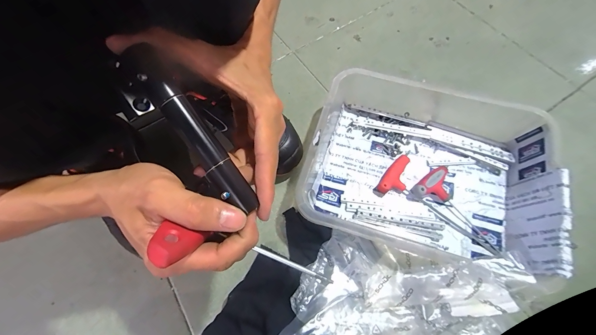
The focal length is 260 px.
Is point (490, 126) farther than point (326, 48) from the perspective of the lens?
No

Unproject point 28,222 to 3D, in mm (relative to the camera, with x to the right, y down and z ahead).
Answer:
(-211, 43, 207)

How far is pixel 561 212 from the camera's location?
32.4cm

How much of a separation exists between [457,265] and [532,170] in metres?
0.201

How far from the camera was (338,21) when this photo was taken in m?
0.606

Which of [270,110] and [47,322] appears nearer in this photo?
[270,110]

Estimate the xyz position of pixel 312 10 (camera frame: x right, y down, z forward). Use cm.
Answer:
(3.4, -37.0, 62.2)

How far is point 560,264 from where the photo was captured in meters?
0.306

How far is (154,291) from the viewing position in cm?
38.7

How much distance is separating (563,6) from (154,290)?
96.2cm

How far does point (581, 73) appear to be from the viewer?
0.476 metres

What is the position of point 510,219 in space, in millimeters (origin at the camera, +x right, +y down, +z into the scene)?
(311, 76, 387)

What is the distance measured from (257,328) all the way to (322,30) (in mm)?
583

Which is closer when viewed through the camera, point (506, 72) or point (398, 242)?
point (398, 242)

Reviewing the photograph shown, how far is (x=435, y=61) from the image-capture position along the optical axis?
21.55 inches

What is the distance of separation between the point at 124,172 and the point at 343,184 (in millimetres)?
320

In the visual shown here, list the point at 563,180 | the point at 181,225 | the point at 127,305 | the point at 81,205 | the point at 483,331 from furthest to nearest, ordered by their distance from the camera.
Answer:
the point at 127,305 > the point at 563,180 > the point at 483,331 > the point at 81,205 > the point at 181,225

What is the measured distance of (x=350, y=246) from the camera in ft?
1.188

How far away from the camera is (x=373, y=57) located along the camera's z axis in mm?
567

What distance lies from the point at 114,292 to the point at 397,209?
0.440 meters

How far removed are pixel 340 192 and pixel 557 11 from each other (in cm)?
62.8

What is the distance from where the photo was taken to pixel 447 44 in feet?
1.859

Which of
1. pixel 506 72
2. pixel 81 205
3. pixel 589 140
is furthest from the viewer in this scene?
pixel 506 72
